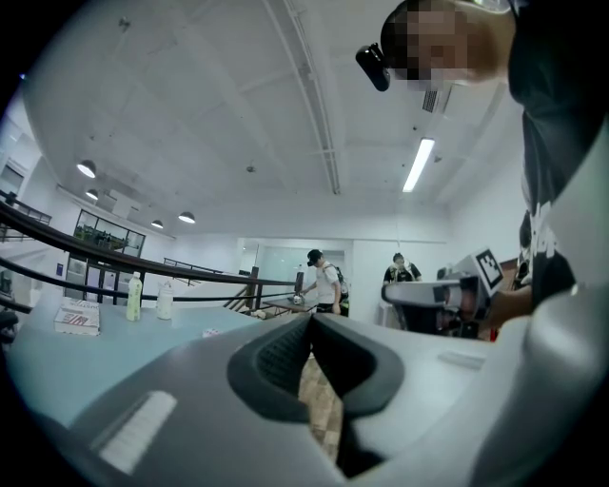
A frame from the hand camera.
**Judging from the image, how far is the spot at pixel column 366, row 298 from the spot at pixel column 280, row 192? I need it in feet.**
I get 12.6 feet.

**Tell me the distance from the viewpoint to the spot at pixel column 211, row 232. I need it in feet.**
I'd say 15.2 feet.

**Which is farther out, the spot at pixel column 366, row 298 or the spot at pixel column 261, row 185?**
Probably the spot at pixel column 261, row 185.

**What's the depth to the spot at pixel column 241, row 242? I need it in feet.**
Its depth is about 15.4 feet.

